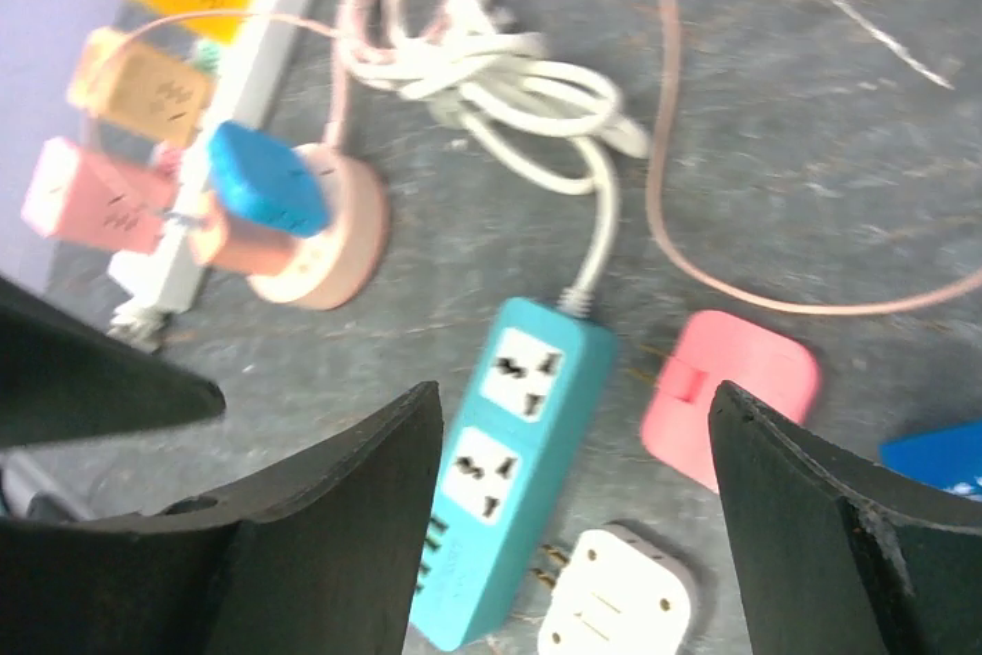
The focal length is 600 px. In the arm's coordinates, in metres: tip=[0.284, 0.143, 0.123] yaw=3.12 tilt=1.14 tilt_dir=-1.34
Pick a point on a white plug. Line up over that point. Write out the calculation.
White plug: at (622, 593)
Where the gripper would land: (712, 410)
Gap right in the picture ≈ -0.035 m
Gap up in the picture ≈ -0.074 m
Picture right, in the arm's axes = (cos(yaw), sin(yaw)) = (cos(3.12), sin(3.12)) = (-1.000, 0.022)
Picture up, in the arm's axes = (-sin(yaw), cos(yaw)) = (-0.022, -1.000)
Move = gap right × picture right + gap up × picture up = -0.035 × (-1.000, 0.022) + (-0.074) × (-0.022, -1.000) = (0.037, 0.073) m
Target = tip + move = (0.284, 0.143) + (0.037, 0.073) = (0.321, 0.216) m
Distance to move = √(0.037² + 0.073²) = 0.082 m
Lined up to begin with (within 0.02 m)? 0.082 ≥ 0.02, so no
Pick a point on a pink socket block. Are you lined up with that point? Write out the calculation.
Pink socket block: at (78, 212)
Where the gripper would land: (712, 410)
Gap right in the picture ≈ -0.400 m
Gap up in the picture ≈ 0.136 m
Picture right, in the arm's axes = (cos(yaw), sin(yaw)) = (cos(3.12), sin(3.12)) = (-1.000, 0.022)
Picture up, in the arm's axes = (-sin(yaw), cos(yaw)) = (-0.022, -1.000)
Move = gap right × picture right + gap up × picture up = -0.400 × (-1.000, 0.022) + 0.136 × (-0.022, -1.000) = (0.397, -0.145) m
Target = tip + move = (0.284, 0.143) + (0.397, -0.145) = (0.681, -0.002) m
Distance to move = √(0.397² + (-0.145)²) = 0.423 m
Lined up (within 0.02 m)? 0.423 ≥ 0.02, so no
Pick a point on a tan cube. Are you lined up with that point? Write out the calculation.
Tan cube: at (151, 91)
Where the gripper would land: (712, 410)
Gap right in the picture ≈ -0.358 m
Gap up in the picture ≈ 0.219 m
Picture right, in the arm's axes = (cos(yaw), sin(yaw)) = (cos(3.12), sin(3.12)) = (-1.000, 0.022)
Picture up, in the arm's axes = (-sin(yaw), cos(yaw)) = (-0.022, -1.000)
Move = gap right × picture right + gap up × picture up = -0.358 × (-1.000, 0.022) + 0.219 × (-0.022, -1.000) = (0.353, -0.227) m
Target = tip + move = (0.284, 0.143) + (0.353, -0.227) = (0.637, -0.084) m
Distance to move = √(0.353² + (-0.227)²) = 0.420 m
Lined up (within 0.02 m)? 0.420 ≥ 0.02, so no
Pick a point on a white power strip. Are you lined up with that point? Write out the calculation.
White power strip: at (159, 275)
Where the gripper would land: (712, 410)
Gap right in the picture ≈ -0.398 m
Gap up in the picture ≈ 0.105 m
Picture right, in the arm's axes = (cos(yaw), sin(yaw)) = (cos(3.12), sin(3.12)) = (-1.000, 0.022)
Picture up, in the arm's axes = (-sin(yaw), cos(yaw)) = (-0.022, -1.000)
Move = gap right × picture right + gap up × picture up = -0.398 × (-1.000, 0.022) + 0.105 × (-0.022, -1.000) = (0.396, -0.114) m
Target = tip + move = (0.284, 0.143) + (0.396, -0.114) = (0.680, 0.029) m
Distance to move = √(0.396² + (-0.114)²) = 0.412 m
Lined up (within 0.02 m)? 0.412 ≥ 0.02, so no
